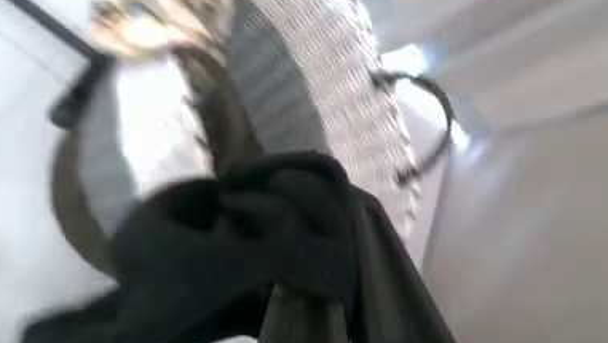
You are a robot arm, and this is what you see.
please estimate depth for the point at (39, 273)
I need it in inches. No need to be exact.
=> 30 in
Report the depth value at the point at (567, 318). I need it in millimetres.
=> 1017 mm
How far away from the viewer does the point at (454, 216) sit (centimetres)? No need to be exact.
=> 137 cm
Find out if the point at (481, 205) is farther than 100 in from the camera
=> No
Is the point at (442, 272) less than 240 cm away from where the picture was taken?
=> Yes
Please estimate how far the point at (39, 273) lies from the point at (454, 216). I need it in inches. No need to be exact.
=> 39 in
